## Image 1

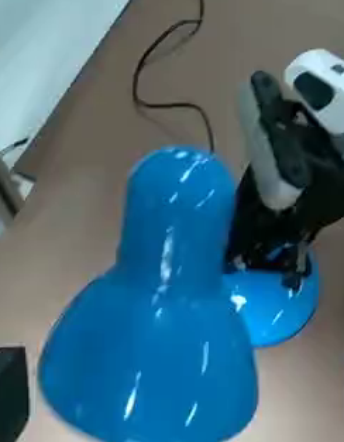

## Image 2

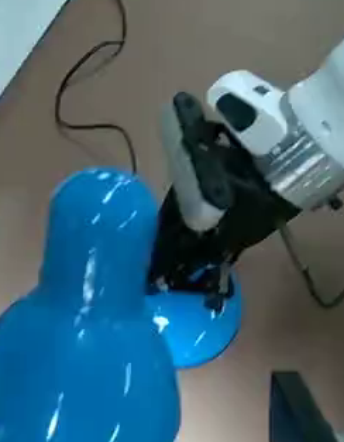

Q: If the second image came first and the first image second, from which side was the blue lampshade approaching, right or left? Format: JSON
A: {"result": "left"}
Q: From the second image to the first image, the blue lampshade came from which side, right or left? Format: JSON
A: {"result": "left"}
